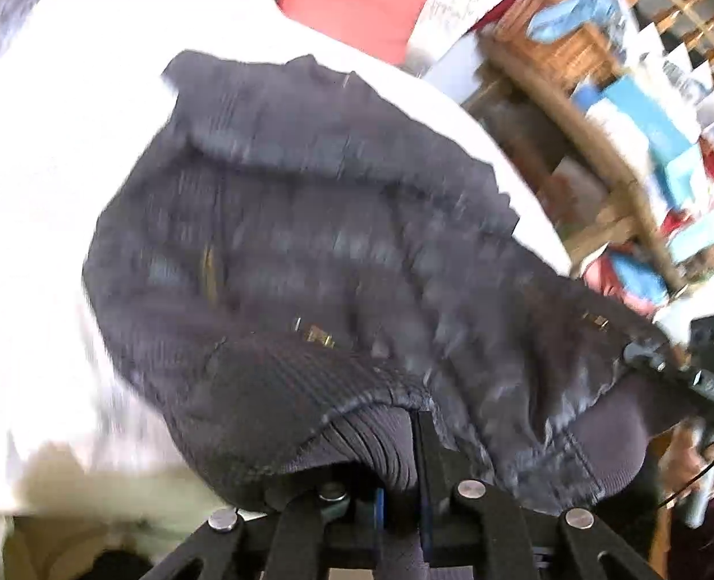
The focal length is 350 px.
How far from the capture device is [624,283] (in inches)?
41.03

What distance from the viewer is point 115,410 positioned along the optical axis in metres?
0.203

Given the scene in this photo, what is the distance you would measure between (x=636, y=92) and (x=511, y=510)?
112.7 centimetres

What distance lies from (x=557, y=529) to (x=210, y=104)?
0.294m

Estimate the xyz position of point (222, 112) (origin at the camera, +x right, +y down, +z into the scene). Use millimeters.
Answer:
(-101, -132, 222)

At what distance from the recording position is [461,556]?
2.14 inches

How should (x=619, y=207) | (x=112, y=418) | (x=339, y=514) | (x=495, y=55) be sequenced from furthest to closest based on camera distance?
(x=495, y=55)
(x=619, y=207)
(x=112, y=418)
(x=339, y=514)

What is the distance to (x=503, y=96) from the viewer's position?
3.864ft

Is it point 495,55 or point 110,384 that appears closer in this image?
point 110,384

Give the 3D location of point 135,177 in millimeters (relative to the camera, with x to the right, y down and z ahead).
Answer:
(-160, -84, 207)

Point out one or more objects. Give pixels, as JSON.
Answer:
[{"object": "white fluffy blanket", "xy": [23, 166]}, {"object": "wooden shelf", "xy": [592, 132]}, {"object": "dark quilted jacket", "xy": [327, 258]}]

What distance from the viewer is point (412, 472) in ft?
0.260

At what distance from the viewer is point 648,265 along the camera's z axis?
108.1 cm

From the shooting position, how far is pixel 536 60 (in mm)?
761

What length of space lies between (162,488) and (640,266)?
1.594 metres

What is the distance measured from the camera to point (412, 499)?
0.077 m

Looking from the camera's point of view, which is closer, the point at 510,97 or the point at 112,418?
the point at 112,418

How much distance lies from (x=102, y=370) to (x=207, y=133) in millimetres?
186
